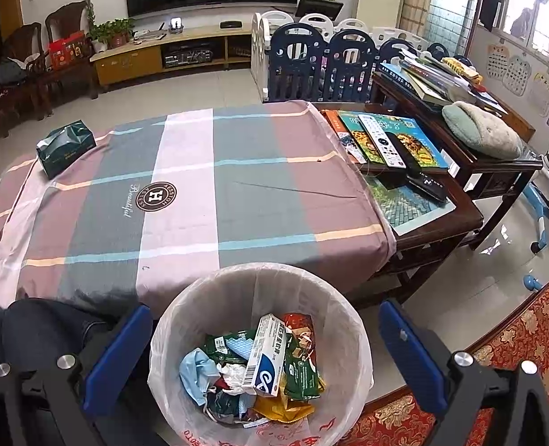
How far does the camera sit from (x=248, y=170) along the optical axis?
547 mm

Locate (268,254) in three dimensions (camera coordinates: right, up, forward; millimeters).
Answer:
(-10, -49, 419)

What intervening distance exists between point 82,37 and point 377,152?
2706 mm

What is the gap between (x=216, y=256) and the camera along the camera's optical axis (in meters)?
0.41

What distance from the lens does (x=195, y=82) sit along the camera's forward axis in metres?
2.06

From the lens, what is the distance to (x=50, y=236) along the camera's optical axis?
40.6 cm

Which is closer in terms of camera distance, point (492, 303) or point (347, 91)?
point (492, 303)

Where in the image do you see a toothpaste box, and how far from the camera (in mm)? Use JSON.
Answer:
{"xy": [265, 354], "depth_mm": 368}

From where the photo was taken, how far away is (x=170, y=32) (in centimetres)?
195.3

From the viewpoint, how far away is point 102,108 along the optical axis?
1.81 m

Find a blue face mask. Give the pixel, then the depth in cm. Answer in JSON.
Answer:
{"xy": [194, 370], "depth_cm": 33.4}

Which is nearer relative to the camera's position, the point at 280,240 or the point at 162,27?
the point at 280,240

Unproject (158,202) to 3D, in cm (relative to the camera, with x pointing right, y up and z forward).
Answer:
(-21.8, 3.9, 47.8)

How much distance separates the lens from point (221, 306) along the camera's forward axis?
40.1 centimetres

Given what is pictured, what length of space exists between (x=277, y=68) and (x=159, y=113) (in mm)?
877

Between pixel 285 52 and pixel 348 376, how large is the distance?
1.71 m

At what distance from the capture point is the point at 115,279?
369 mm

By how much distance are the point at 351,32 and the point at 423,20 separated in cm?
148.6

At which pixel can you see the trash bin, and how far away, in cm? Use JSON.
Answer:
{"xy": [199, 305], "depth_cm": 37.1}

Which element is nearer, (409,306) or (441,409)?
(441,409)
